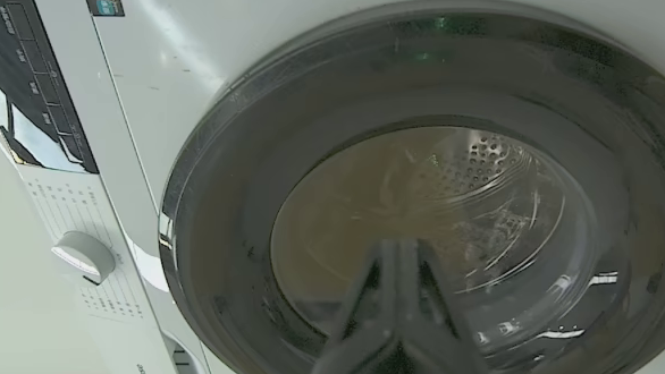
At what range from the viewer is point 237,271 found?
20.28 inches

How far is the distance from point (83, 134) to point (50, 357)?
49.09 inches

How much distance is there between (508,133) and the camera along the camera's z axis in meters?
0.424

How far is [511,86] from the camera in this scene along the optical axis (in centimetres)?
38.0

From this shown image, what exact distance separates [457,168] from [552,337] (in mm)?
223

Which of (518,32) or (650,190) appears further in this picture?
(650,190)

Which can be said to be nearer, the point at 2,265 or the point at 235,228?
the point at 235,228

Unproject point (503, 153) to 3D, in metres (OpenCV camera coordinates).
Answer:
(0.152, -0.030, 0.495)

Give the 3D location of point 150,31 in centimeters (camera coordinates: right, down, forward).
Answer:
(-12.7, -10.9, 41.9)

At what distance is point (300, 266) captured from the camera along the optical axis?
56.2cm

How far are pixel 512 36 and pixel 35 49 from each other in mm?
339

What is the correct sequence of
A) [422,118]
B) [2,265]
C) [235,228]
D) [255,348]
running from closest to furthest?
1. [422,118]
2. [235,228]
3. [255,348]
4. [2,265]

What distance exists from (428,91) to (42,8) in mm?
273

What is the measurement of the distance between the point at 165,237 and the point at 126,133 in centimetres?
8.8

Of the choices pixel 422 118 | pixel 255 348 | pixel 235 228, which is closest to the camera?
pixel 422 118

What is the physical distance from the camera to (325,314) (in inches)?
23.39

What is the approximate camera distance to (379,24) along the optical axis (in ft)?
1.176

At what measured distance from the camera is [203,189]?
0.442 metres

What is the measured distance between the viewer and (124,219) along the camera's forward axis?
52.9cm

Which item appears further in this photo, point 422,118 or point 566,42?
point 422,118

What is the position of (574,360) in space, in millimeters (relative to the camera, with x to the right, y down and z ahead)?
(255, 184, 563)

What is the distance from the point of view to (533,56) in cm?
36.0

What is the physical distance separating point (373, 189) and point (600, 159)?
0.201 metres
